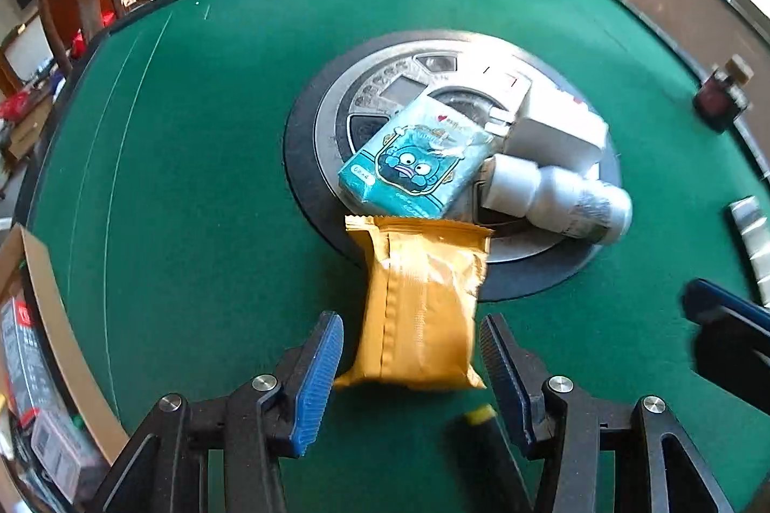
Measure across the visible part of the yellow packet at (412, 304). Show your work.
Physical span ~ 6.8 cm
Edges: (409, 386), (416, 218)
Span in the image = sqrt((416 - 409)**2 + (386 - 218)**2) = 168 px
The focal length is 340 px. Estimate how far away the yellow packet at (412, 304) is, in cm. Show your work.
Depth = focal length * physical span / span in the image = 340 * 6.8 / 168 = 13.8 cm
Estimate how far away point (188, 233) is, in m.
0.167
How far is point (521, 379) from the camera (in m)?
0.079
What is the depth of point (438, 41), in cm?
24.4
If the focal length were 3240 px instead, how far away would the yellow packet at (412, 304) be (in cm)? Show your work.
Depth = focal length * physical span / span in the image = 3240 * 6.8 / 168 = 131.1 cm
